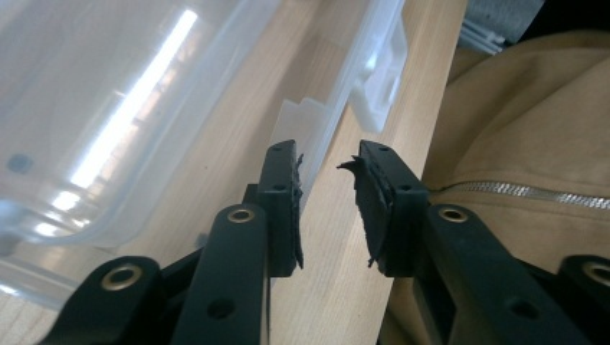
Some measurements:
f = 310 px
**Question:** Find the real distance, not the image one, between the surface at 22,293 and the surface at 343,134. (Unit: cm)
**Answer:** approx. 22.1 centimeters

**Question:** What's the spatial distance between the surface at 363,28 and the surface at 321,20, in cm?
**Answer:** approx. 13.0 centimeters

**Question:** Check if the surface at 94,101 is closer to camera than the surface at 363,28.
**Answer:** no

